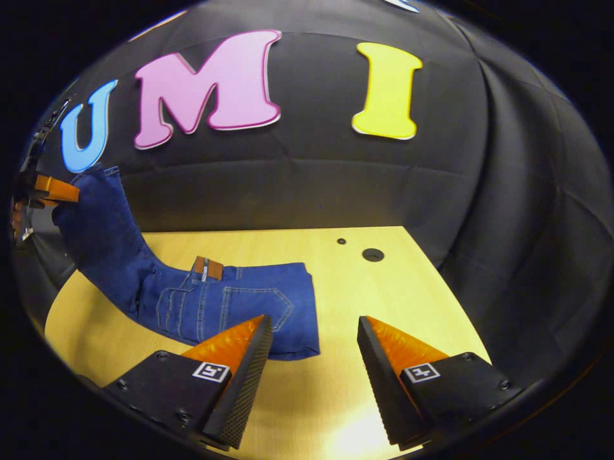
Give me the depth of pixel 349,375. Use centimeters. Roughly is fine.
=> about 22 cm
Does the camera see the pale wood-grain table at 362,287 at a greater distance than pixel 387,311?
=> yes
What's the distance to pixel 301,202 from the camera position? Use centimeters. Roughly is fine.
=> about 53 cm
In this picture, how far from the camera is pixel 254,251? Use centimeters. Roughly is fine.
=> about 52 cm
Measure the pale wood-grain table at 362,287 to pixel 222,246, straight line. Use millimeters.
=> about 389 mm
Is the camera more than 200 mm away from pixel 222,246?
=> yes
